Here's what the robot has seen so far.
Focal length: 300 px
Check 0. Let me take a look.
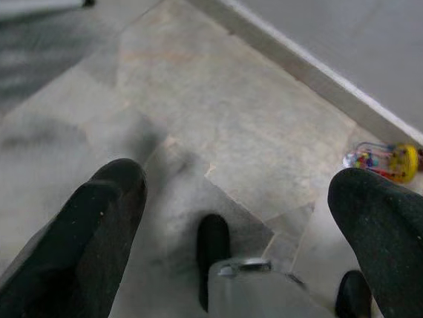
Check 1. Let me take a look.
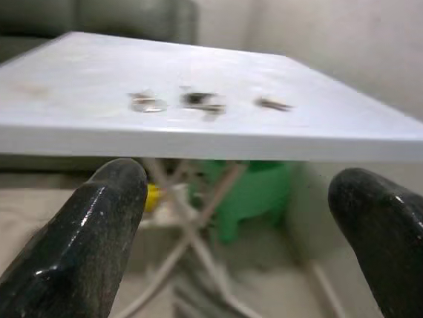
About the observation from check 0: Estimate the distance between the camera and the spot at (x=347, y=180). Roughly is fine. About 4 inches
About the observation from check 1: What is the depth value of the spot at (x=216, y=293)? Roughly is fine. About 40 inches
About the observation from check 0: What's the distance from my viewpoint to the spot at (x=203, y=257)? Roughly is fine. About 25 inches
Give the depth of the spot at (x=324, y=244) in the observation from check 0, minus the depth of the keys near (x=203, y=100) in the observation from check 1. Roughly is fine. 5 inches
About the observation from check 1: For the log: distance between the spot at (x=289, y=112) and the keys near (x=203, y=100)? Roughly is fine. About 6 inches
